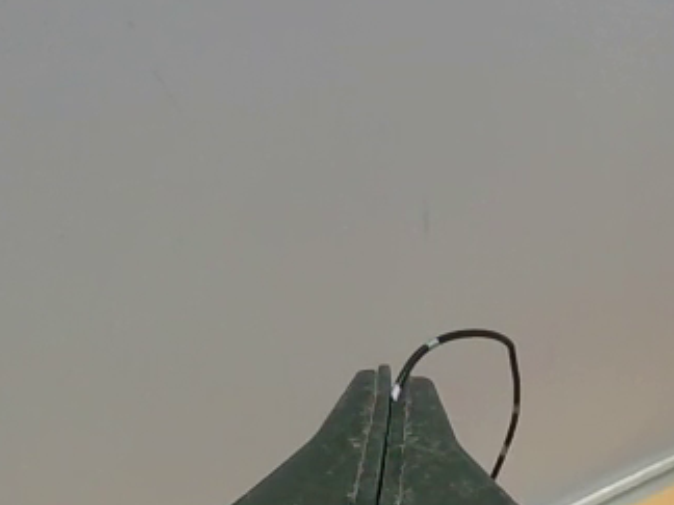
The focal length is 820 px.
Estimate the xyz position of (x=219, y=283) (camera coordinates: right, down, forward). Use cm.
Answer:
(-6.9, 1.9, 49.7)

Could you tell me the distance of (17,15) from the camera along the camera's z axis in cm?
40.1

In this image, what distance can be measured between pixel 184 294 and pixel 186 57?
137 mm

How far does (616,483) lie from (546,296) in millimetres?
244

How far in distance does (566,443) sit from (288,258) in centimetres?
34.0

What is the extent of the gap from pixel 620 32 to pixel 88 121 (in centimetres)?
34.9

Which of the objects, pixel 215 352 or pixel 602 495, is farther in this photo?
pixel 602 495

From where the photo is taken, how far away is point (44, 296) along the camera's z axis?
457 millimetres

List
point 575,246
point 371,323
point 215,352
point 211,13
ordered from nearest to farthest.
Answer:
point 211,13 → point 215,352 → point 371,323 → point 575,246

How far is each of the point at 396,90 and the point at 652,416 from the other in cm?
43.4

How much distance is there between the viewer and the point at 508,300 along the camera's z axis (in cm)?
60.0

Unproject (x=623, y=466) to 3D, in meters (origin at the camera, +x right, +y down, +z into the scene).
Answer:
(0.274, 0.205, 0.744)

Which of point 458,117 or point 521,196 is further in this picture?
point 521,196

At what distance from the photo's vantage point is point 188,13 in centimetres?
43.1

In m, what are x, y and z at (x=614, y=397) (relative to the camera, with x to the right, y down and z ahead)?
(0.247, 0.130, 0.697)

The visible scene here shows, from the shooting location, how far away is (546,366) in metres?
0.646

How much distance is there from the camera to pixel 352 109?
48.8cm

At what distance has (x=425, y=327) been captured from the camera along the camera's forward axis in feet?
1.892

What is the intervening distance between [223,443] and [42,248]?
180 millimetres

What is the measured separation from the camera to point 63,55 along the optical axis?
41.5 centimetres

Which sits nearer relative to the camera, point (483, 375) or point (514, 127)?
point (514, 127)

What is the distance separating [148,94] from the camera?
17.28 inches

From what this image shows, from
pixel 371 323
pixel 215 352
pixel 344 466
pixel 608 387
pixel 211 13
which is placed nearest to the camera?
pixel 344 466
